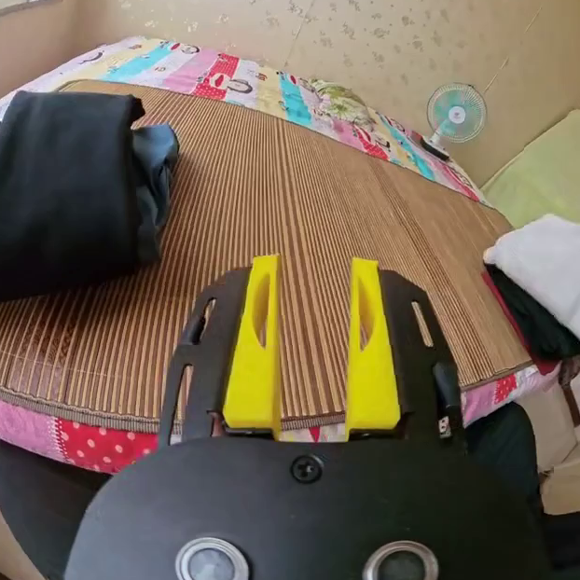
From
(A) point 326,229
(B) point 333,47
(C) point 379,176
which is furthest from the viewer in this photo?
(B) point 333,47

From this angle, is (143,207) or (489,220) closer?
(143,207)

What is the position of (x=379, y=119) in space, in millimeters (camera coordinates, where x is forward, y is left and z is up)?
(1123, -452, 875)

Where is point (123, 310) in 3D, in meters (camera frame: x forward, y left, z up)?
(0.244, 0.172, -0.023)

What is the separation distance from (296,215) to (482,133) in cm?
181.9

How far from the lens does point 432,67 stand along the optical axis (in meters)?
0.97

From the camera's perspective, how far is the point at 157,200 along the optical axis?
0.31 metres

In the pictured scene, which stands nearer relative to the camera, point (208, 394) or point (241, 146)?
point (208, 394)

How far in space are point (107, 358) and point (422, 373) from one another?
256 mm

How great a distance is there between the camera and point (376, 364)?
0.08 m

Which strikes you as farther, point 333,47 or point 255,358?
point 333,47

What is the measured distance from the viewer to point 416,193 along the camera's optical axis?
0.71 metres

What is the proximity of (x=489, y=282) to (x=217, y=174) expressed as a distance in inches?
26.67

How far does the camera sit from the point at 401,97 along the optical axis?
1.14 metres

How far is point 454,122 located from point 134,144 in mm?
1472

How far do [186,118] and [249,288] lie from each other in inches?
23.22

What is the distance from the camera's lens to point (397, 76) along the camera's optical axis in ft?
3.42

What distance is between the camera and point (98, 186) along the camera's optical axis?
0.19m

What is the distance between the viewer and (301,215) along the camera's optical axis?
42.8 centimetres

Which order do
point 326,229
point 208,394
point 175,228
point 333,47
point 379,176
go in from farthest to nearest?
1. point 333,47
2. point 379,176
3. point 326,229
4. point 175,228
5. point 208,394

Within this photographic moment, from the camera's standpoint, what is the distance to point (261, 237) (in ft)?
1.20

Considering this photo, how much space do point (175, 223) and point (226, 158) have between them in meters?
0.20

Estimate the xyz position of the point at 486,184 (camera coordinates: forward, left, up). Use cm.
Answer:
(165.5, -160.2, 84.5)
